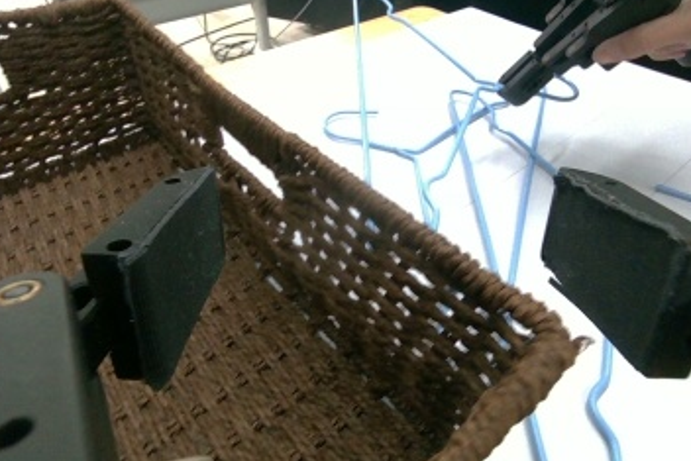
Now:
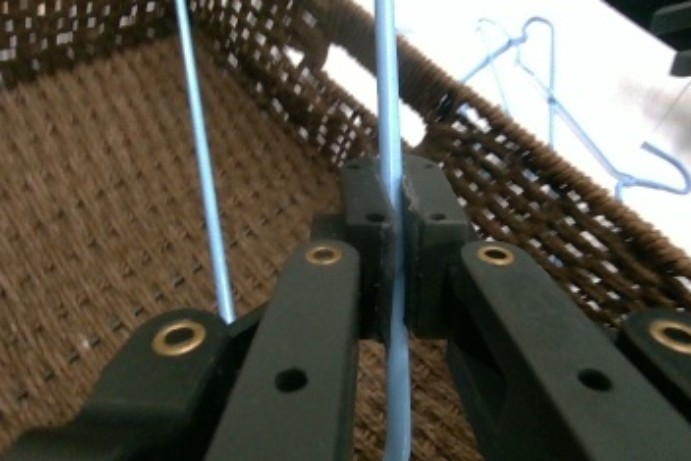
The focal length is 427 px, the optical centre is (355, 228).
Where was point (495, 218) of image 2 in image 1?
[348, 268]
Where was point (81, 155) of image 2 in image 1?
[27, 246]
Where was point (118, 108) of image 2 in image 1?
[74, 208]
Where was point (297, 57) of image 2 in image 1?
[202, 143]
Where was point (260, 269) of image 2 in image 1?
hidden
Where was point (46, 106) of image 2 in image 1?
[17, 212]
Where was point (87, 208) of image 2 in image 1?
hidden
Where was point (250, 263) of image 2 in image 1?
hidden
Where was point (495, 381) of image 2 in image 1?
on the gripper
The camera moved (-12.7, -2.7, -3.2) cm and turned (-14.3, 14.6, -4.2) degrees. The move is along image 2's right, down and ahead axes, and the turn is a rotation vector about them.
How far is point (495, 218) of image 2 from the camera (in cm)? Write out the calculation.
Same point in image 1: (348, 268)
Lens distortion: small
With the camera's turn undone = (348, 268) rotated by (14.3, -14.6, 4.2) degrees = (236, 155)
Disparity in x = 236 − 495 = -259 px
Pixels from centre = 236 − 355 = -119 px
Depth = (focal length × move right − pixels from centre × move ahead) / disparity = (427 × (-12.7) − (-119) × (-3.2)) / (-259) = (-5422.9 − 380.8) / (-259) = -5803.7 / (-259) = 22.4 cm
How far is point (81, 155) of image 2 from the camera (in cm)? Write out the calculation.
Same point in image 1: (27, 246)
Lens distortion: small
With the camera's turn undone = (27, 246) rotated by (14.3, -14.6, 4.2) degrees = (-207, 89)
Disparity in x = -207 − 81 = -288 px
Pixels from centre = -207 − 355 = -562 px
Depth = (focal length × move right − pixels from centre × move ahead) / disparity = (427 × (-12.7) − (-562) × (-3.2)) / (-288) = (-5422.9 − 1798.4) / (-288) = -7221.3 / (-288) = 25.1 cm
